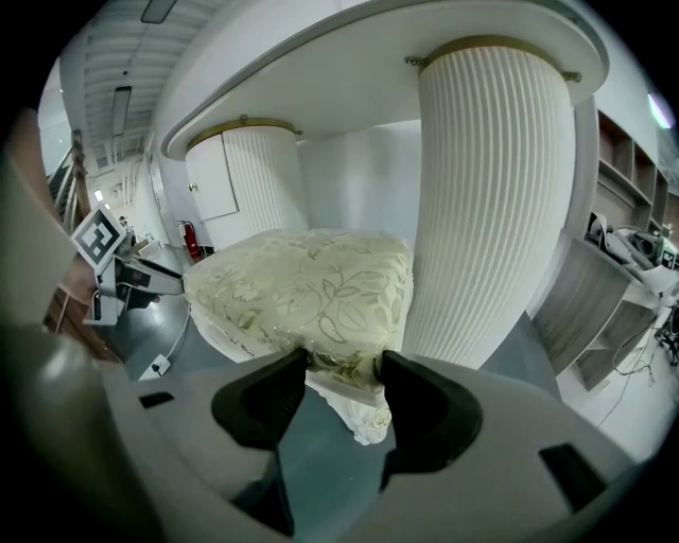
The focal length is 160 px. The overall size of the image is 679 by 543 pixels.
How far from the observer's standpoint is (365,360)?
90mm

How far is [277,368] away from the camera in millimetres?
70

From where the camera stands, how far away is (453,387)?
49 millimetres

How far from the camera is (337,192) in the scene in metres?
0.659

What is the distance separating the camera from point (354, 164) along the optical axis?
572mm

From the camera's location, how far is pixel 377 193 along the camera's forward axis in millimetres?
606

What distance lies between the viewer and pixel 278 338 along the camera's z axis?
0.334 feet

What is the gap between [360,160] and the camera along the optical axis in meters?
0.556
